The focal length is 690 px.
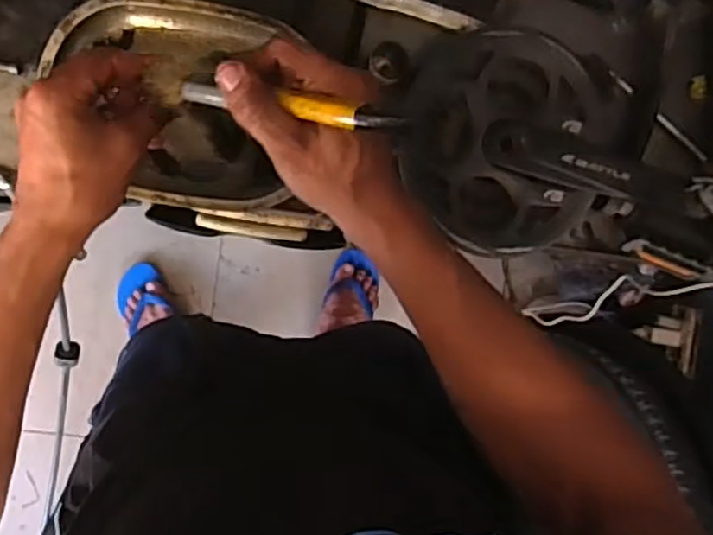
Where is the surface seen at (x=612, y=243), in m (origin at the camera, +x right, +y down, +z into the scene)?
(0.217, -0.022, 0.622)

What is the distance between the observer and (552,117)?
1.901 ft

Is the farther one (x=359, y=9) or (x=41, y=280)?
(x=359, y=9)

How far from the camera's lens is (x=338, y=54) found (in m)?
0.561

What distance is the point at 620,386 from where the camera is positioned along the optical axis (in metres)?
1.103

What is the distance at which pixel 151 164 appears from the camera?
21.03 inches

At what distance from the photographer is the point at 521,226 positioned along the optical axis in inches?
22.71

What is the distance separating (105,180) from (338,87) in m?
0.148

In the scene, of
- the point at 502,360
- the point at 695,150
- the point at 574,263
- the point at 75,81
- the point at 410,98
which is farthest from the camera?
the point at 574,263

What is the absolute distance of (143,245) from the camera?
4.554 feet

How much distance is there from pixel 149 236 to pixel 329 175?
3.503ft

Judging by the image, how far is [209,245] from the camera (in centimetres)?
139.6

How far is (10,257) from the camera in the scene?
386 mm

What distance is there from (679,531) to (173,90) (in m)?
0.369

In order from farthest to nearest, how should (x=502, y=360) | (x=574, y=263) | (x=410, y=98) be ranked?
(x=574, y=263) > (x=410, y=98) > (x=502, y=360)

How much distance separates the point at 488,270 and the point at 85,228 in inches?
47.62

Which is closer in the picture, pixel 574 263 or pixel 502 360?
pixel 502 360

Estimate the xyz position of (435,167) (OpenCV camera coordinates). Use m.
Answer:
(0.062, -0.082, 0.564)

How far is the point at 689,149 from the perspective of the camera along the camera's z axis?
24.85 inches

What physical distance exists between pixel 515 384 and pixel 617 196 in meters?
0.240

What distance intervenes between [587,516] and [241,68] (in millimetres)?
316

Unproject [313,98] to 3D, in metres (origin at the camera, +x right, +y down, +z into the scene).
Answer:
(-0.025, -0.097, 0.391)

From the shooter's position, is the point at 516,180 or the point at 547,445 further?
the point at 516,180
